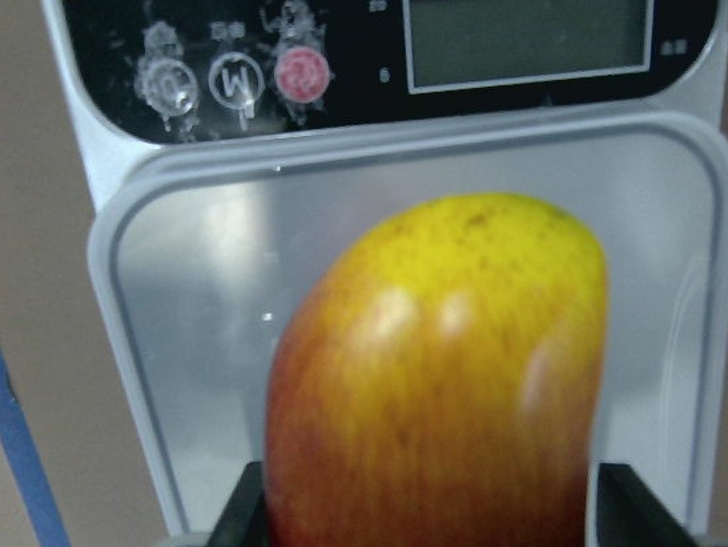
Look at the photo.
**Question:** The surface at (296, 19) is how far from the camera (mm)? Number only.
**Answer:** 146

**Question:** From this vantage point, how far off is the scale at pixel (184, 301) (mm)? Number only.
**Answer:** 172

